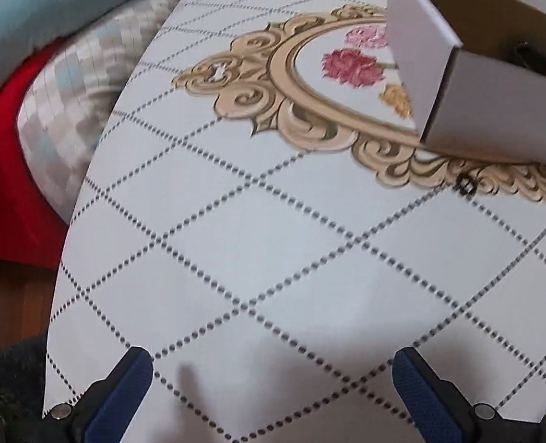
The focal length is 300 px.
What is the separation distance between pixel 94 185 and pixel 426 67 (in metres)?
0.217

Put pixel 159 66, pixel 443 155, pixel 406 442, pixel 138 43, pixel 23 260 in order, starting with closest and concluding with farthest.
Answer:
pixel 406 442 < pixel 443 155 < pixel 159 66 < pixel 138 43 < pixel 23 260

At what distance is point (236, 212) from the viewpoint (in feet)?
0.497

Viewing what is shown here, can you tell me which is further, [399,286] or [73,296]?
[73,296]

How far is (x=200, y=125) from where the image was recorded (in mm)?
181

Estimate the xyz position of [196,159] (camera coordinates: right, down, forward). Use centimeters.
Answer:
(-4.5, -3.8, 17.0)

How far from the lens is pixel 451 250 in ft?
0.412

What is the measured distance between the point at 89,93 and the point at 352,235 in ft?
0.925

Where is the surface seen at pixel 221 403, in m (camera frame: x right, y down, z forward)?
(-0.024, 0.083, 0.115)

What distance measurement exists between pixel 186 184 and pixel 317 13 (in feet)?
0.666

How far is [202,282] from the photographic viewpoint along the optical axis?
14.0 centimetres

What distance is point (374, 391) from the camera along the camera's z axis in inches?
4.23

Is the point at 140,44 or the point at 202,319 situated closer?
the point at 202,319

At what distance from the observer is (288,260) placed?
0.137 metres

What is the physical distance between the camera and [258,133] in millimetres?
170

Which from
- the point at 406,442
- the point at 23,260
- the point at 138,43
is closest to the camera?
the point at 406,442

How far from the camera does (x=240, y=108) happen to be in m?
0.180

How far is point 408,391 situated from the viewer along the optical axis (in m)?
0.084

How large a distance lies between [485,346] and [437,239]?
0.059 meters

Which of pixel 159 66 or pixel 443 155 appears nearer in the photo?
pixel 443 155

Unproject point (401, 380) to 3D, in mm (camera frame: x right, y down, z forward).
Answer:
(49, 58, 91)

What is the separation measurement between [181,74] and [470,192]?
219 millimetres

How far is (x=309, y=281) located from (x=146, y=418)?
11.1 cm
